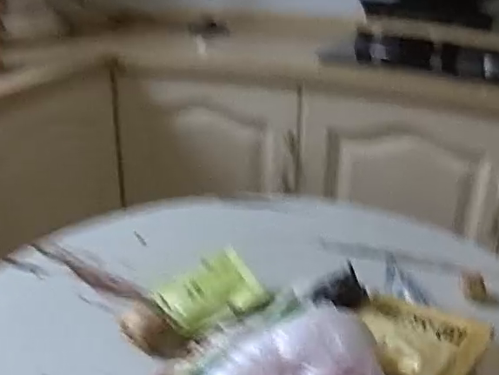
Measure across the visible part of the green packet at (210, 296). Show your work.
Actual size: about 7.9 cm
Endpoints: (171, 323), (250, 271)
Size in pixels = sqrt((250 - 171)^2 + (323 - 271)^2) = 95 px
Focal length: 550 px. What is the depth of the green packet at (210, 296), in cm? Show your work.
Depth = focal length * actual size / size in pixels = 550 * 7.9 / 95 = 45.7 cm
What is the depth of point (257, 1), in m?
1.494
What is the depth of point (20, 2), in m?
1.334
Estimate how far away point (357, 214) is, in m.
0.611
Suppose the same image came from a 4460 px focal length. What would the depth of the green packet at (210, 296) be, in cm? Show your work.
Depth = focal length * actual size / size in pixels = 4460 * 7.9 / 95 = 370.9 cm
